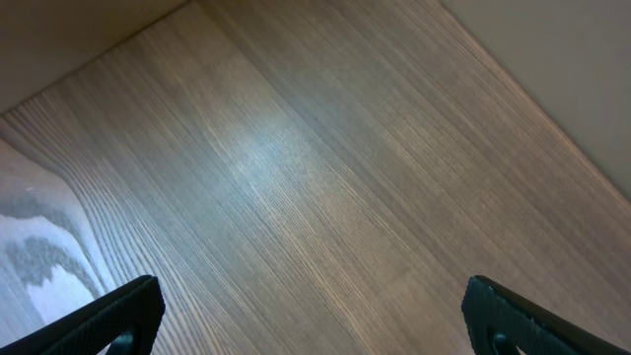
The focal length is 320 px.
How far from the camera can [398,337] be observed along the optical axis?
36.9 centimetres

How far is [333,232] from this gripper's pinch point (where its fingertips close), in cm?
30.1

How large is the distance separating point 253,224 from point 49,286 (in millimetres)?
248

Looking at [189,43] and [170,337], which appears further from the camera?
[189,43]

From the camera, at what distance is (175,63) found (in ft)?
1.434

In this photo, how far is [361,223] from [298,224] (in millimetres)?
78

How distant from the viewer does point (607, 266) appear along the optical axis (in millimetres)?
393

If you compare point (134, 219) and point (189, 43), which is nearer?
point (134, 219)

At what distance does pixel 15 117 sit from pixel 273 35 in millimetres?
357

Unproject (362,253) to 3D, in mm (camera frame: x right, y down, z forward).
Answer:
(55, 91, 389)

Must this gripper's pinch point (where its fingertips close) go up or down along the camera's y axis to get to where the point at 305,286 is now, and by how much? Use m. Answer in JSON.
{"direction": "down", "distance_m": 0.094}

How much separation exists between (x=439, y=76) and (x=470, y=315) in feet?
1.367

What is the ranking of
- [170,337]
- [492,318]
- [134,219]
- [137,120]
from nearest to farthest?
[492,318] < [170,337] < [134,219] < [137,120]

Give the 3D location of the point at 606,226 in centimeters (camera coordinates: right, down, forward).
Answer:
(37.1, 6.1, 40.4)

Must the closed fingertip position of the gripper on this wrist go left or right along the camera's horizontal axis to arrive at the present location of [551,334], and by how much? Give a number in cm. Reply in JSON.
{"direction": "right", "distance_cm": 4.7}

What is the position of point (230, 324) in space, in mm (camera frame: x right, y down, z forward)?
(-100, 169, 367)

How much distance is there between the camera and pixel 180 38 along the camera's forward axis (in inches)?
17.53

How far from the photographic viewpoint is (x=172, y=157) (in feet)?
1.340

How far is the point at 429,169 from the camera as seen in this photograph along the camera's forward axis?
0.415 m

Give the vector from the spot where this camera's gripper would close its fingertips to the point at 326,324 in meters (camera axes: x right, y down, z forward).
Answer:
(0.013, 0.136, 0.275)

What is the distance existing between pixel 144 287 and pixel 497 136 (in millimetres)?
456

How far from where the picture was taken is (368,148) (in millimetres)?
418

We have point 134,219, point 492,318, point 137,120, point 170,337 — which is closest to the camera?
point 492,318

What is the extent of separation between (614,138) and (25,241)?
0.726m

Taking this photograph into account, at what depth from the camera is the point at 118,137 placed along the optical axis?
1.353 ft

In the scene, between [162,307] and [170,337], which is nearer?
[162,307]

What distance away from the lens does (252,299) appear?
0.374 m
